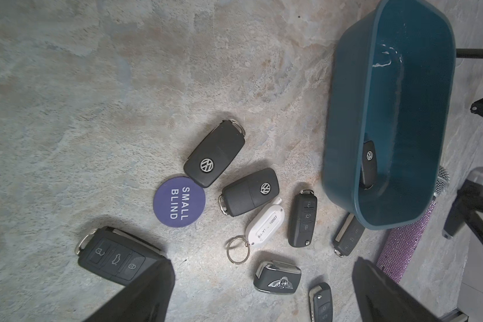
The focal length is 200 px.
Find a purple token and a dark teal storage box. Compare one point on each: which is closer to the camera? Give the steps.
Purple token: at (179, 198), depth: about 18.8 cm
Dark teal storage box: at (395, 55), depth: about 30.0 cm
Comparison: 18.8 < 30.0
Closer: purple token
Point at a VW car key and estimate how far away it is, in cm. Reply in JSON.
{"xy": [117, 255], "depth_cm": 16.0}
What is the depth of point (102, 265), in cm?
15.6
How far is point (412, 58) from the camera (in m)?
0.297
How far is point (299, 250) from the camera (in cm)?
26.5
